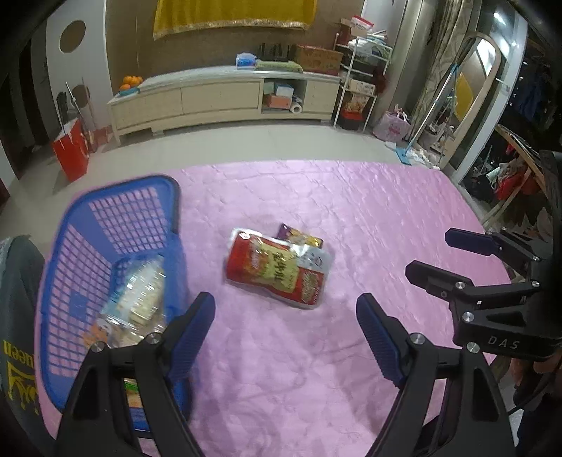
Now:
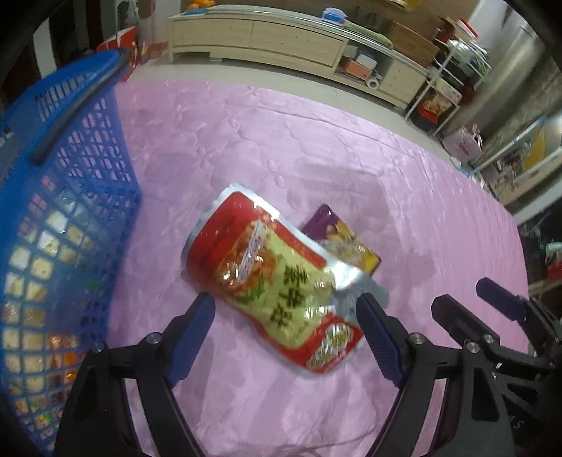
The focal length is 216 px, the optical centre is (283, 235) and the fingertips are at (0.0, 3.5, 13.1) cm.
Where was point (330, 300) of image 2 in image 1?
[298, 261]
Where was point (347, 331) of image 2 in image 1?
[313, 274]
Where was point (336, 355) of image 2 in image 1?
[315, 290]
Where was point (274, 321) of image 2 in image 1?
[276, 279]
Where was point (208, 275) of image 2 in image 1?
[239, 274]
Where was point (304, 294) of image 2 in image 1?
[285, 263]
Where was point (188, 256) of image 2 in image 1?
[227, 268]
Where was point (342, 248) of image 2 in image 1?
[296, 239]
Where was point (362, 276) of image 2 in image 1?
[310, 247]
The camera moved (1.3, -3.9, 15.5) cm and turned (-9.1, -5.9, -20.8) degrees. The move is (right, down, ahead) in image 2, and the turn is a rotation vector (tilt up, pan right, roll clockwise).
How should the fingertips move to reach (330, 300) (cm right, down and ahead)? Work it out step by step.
Same point in image 1: (298, 261)
Lens distortion: small
Without the rotation = (298, 261) rotated by (9.1, 5.9, 20.8) degrees = (316, 235)
Disparity in y = 235 - 300 = -65 px
Pixels from centre = 235 - 235 = 0 px
Depth = (focal length · move down - pixels from centre · move ahead) / disparity = (216 · (-3.9) - 0 · 15.5) / (-65) = (-842.4 - 0) / (-65) = -842.4 / (-65) = 13.0 cm
Right of the camera ≈ 3.0 cm
Down from the camera ≈ 4.1 cm
Offset = (right, down, depth) - fingertips = (3.0, 4.1, 13.0) - (0.0, 3.5, 13.1) = (3.0, 0.6, -0.1) cm
Between the fingers? maybe
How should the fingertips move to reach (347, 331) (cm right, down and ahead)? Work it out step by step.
Same point in image 1: (313, 274)
Lens distortion: too large to triangulate
Depth by eye ≈ 12.7 cm
Right of the camera ≈ 4.2 cm
Down from the camera ≈ 6.2 cm
Offset = (right, down, depth) - fingertips = (4.2, 6.2, 12.7) - (0.0, 3.5, 13.1) = (4.2, 2.7, -0.4) cm
Between the fingers? no
